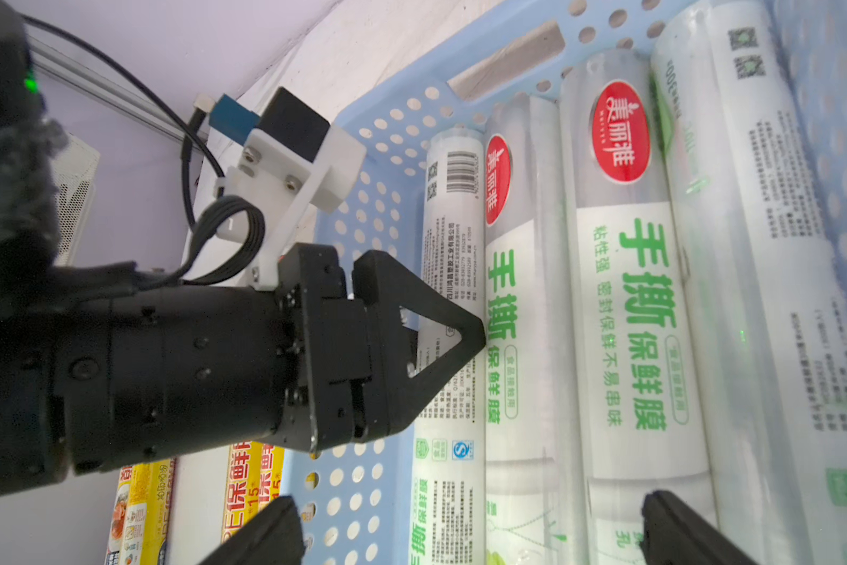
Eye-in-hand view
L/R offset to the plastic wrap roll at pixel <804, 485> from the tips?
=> Right: 10.3cm
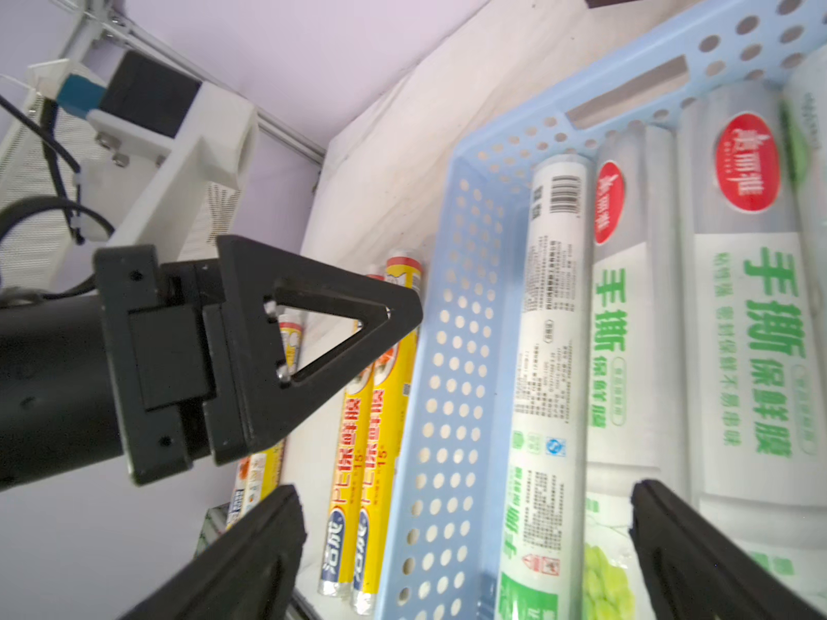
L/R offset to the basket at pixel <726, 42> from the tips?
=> Right: 13.0cm
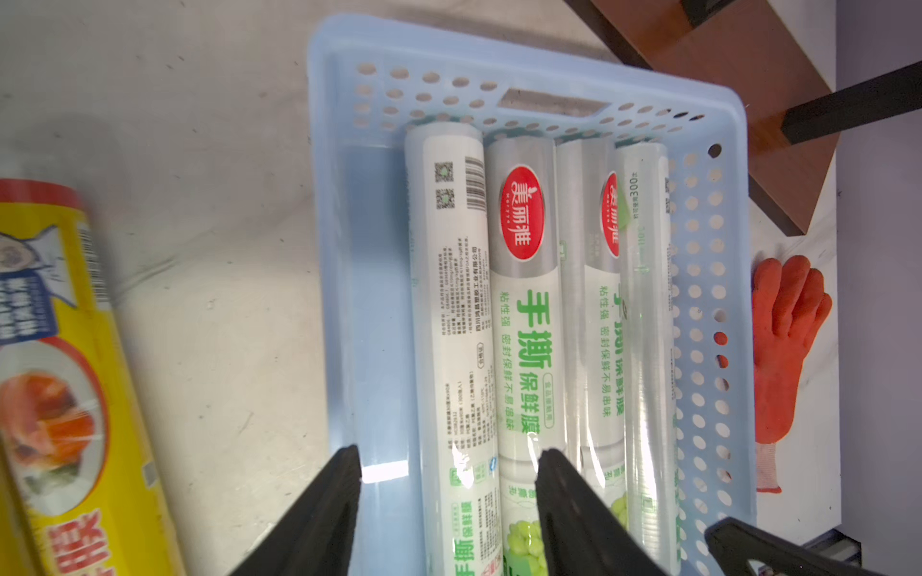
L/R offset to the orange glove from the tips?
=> Right: 35.1cm
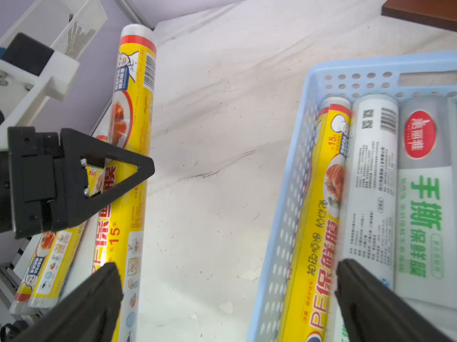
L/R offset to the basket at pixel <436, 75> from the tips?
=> Right: 21.9cm
